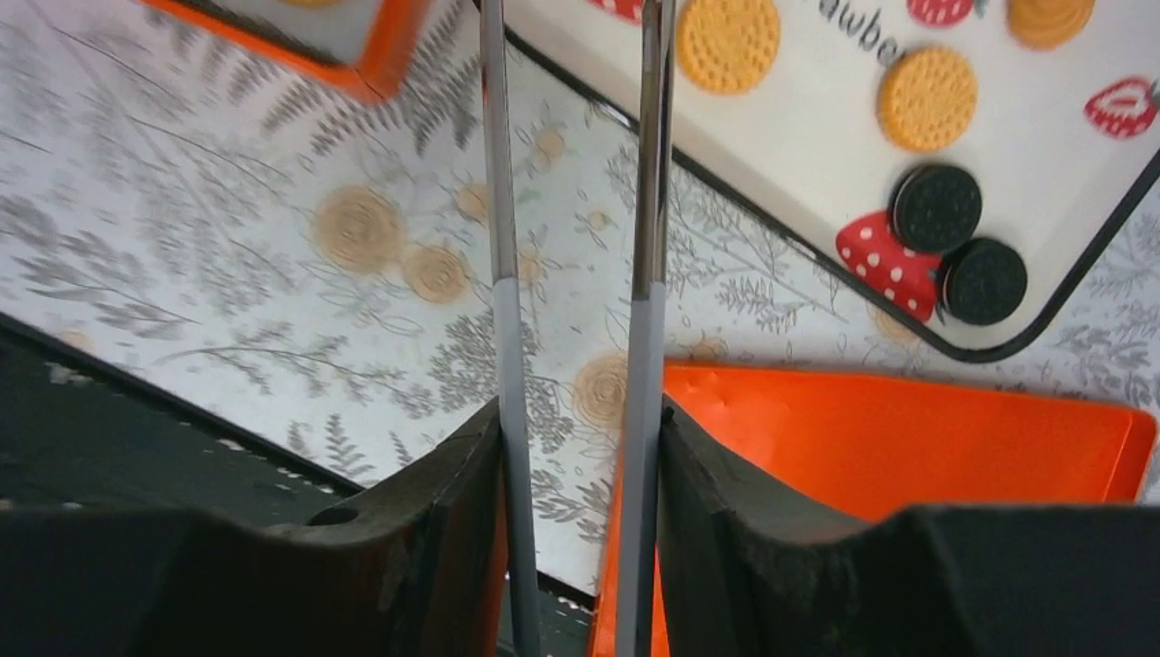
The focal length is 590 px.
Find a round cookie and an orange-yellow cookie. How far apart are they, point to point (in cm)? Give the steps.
Round cookie: pixel (936, 204), depth: about 29.4 cm
Orange-yellow cookie: pixel (928, 92), depth: about 28.2 cm
Offset across the image: about 5.3 cm
Depth offset = 29.4 - 28.2 = 1.2 cm
Distance = sqrt(offset across the image^2 + depth offset^2) = sqrt(5.3^2 + 1.2^2) = 5.4 cm
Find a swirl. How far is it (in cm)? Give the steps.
Position in the image: (360, 226)
Edges: (323, 202), (396, 260)
Span in pixels = sqrt((396 - 323)^2 + (260 - 202)^2) = 93 px
Actual span: about 4.1 cm
Depth = focal length * actual span / span in pixels = 590 * 4.1 / 93 = 26.0 cm
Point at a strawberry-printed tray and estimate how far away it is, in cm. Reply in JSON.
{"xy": [1056, 149], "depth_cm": 30.9}
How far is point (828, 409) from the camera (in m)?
0.33
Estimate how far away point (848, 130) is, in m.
0.29
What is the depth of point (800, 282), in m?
0.31
